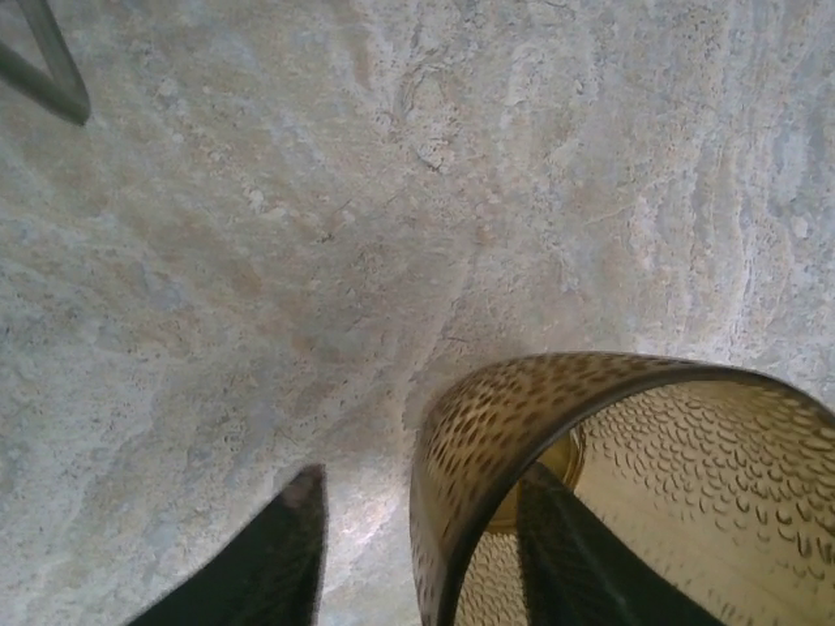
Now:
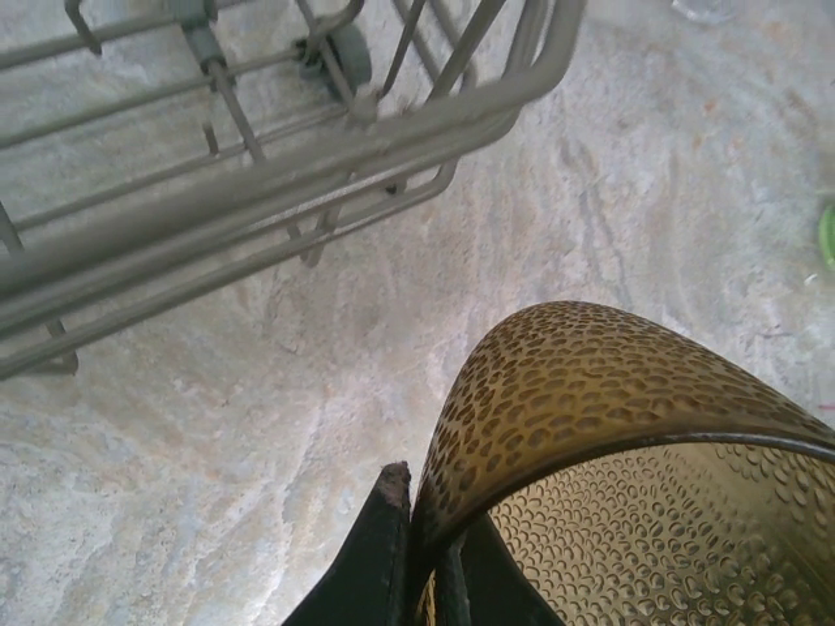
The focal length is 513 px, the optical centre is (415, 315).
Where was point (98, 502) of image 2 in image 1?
[133, 369]
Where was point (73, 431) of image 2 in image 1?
[94, 255]
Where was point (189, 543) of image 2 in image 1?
[265, 443]
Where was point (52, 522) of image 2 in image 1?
[65, 390]
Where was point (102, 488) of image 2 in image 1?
[138, 348]
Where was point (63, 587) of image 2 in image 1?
[83, 486]
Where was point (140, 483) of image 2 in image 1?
[195, 346]
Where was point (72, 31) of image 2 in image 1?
out of view
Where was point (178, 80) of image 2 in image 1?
out of view
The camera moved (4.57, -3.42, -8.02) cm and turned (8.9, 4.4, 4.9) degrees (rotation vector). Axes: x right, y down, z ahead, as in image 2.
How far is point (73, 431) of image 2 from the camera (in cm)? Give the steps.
Same point in image 1: (94, 255)
Lens distortion: small
With the camera's turn undone = (94, 255) rotated by (-8.9, -4.4, -4.9) degrees = (36, 365)
Disparity in y = 365 - 431 = -66 px
Pixels from centre = 365 - 315 = 50 px
Depth = (focal length * move down - pixels from centre * move ahead) / disparity = (513 * (-3.42) - 50 * (-8.02)) / (-66) = (-1754.46 - (-401)) / (-66) = -1353.46 / (-66) = 20.5 cm
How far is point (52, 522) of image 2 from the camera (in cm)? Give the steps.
Same point in image 1: (65, 390)
Lens distortion: small
With the camera's turn undone = (65, 390) rotated by (-8.9, -4.4, -4.9) degrees = (-1, 516)
Disparity in x = -1 - 52 = -53 px
Pixels from centre = -1 - 415 = -416 px
Depth = (focal length * move right - pixels from centre * move ahead) / disparity = (513 * 4.57 - (-416) * (-8.02)) / (-53) = (2344.41 - 3336.32) / (-53) = -991.91 / (-53) = 18.7 cm
